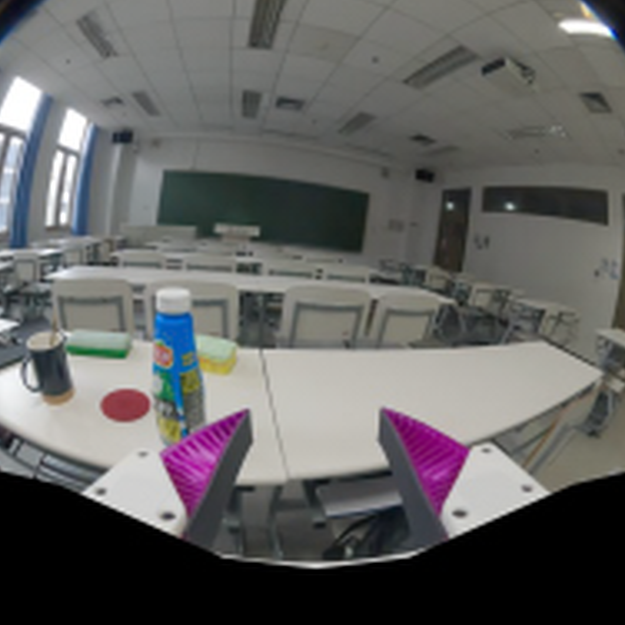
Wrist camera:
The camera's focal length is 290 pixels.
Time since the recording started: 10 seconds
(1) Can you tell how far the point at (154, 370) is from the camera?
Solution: 1.0 ft
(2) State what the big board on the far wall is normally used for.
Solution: Writing and drawing for lessons.
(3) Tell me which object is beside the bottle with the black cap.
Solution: The bottle's cap is white, not black; a sponge is beside it.
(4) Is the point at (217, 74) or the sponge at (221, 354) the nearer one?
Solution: The sponge at (221, 354)
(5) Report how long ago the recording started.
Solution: The recording started 10 seconds ago.
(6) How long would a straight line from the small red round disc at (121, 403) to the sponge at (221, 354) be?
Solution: 0.7 ft
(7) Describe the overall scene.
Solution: A gripper with magenta ribbed fingers faces a white table in an empty classroom. A mug, a flat red disc, a bottle and sponge-like blocks sit on the left part of the table. Rows of desks and chairs stretch toward the far wall, with windows and blue curtains on the left.
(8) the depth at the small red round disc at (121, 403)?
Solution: 1.2 ft
